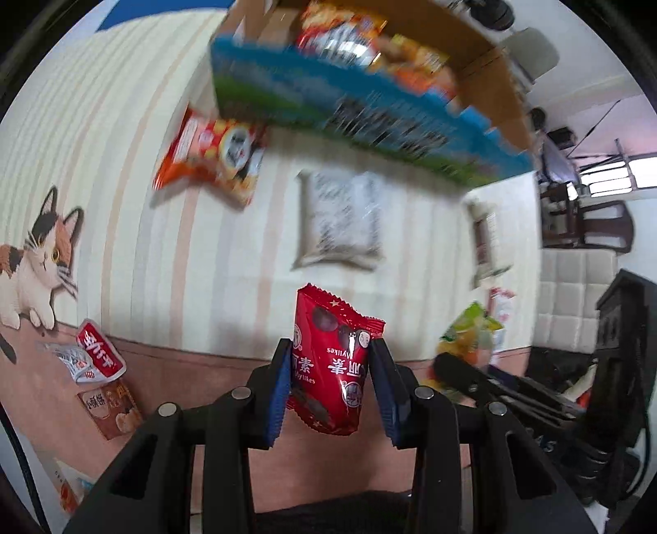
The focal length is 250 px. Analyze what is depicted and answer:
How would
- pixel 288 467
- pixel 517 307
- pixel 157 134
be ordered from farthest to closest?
pixel 517 307 → pixel 288 467 → pixel 157 134

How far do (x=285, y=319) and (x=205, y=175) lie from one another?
13.3 centimetres

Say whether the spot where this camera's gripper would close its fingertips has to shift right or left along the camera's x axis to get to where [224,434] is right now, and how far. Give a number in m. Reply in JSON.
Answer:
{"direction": "left", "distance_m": 0.029}

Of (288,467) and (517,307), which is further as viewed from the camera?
(517,307)

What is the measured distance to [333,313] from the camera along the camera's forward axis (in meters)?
0.100

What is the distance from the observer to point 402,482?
0.246 metres

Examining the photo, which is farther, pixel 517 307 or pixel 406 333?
pixel 517 307

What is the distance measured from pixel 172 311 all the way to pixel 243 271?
69 mm

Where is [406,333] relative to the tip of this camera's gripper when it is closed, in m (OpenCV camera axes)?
(0.076, 0.022, 0.109)

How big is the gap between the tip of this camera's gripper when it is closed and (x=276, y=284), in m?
0.085

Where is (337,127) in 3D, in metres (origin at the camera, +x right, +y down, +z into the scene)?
(0.006, -0.130, 0.195)

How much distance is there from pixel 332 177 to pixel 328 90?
7.8 cm

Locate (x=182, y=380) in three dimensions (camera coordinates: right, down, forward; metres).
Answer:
(-0.126, 0.088, 0.174)

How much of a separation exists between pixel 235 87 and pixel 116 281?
7.22 inches

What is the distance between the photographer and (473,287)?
268mm

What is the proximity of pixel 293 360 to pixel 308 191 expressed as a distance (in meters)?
0.146

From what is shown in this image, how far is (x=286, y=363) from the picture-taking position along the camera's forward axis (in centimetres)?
9.9

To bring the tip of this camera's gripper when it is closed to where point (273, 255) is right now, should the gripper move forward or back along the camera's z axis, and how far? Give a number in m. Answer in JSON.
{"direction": "forward", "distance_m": 0.066}

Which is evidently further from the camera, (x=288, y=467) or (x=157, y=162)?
(x=288, y=467)

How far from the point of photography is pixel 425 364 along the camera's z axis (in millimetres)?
249

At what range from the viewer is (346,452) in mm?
221

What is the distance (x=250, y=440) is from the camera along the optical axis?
0.061 m

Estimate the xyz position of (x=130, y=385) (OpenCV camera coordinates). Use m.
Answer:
(-0.179, 0.098, 0.157)

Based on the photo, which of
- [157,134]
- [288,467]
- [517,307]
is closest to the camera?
[157,134]

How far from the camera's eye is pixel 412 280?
23.9cm

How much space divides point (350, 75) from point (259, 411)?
19.1 centimetres

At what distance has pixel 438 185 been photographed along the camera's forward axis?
24.8 centimetres
